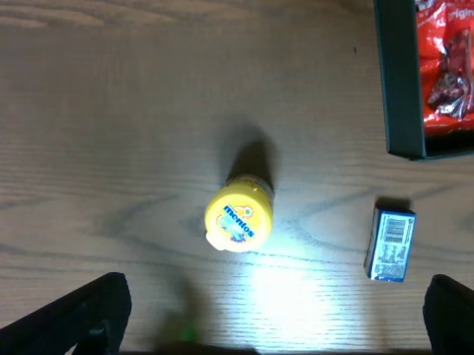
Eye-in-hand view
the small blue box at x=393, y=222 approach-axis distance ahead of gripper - 8.1 in
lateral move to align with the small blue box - 4.8 in right
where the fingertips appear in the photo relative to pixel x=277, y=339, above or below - above
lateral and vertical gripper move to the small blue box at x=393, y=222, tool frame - 4.8 in right, 4.5 in down
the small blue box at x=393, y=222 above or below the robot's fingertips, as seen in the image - above
